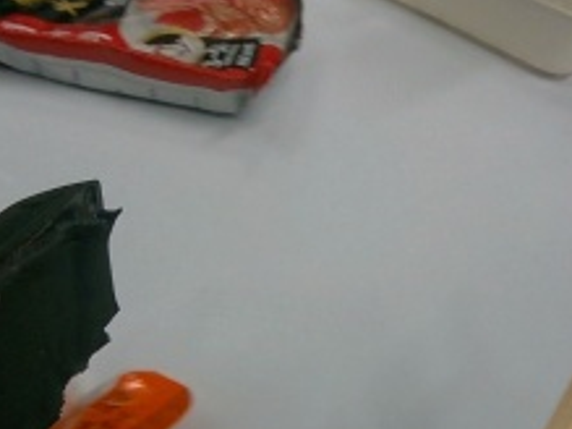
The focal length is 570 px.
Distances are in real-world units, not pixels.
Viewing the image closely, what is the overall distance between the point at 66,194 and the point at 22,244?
1.3 cm

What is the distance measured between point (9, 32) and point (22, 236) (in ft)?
0.811

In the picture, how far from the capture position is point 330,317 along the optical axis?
0.719 ft

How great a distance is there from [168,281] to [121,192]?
0.054 m

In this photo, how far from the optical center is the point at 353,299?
0.745ft

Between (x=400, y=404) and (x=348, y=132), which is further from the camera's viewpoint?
(x=348, y=132)

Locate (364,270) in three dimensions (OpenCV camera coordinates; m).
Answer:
(0.033, 0.023, 0.239)

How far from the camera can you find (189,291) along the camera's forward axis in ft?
0.717

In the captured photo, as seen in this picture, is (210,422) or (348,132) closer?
(210,422)

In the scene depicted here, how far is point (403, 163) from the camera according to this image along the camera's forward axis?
29.8 centimetres

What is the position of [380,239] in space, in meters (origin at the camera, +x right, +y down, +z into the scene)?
(0.043, 0.011, 0.254)

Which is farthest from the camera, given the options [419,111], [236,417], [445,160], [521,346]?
[419,111]

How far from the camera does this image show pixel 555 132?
34.9 cm

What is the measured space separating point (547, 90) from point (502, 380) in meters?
0.259

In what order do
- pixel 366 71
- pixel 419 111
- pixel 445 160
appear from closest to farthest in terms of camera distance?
pixel 445 160 → pixel 419 111 → pixel 366 71

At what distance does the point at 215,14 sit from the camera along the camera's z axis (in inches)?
12.19

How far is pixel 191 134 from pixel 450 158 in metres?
0.141

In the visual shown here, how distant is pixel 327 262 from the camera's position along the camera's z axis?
23.9 centimetres

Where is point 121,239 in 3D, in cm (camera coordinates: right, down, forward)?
(-6.5, 1.0, 23.2)

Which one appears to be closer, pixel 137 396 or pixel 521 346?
pixel 137 396

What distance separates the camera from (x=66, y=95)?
29.5cm

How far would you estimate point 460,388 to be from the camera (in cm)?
20.4

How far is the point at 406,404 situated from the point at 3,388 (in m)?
0.155
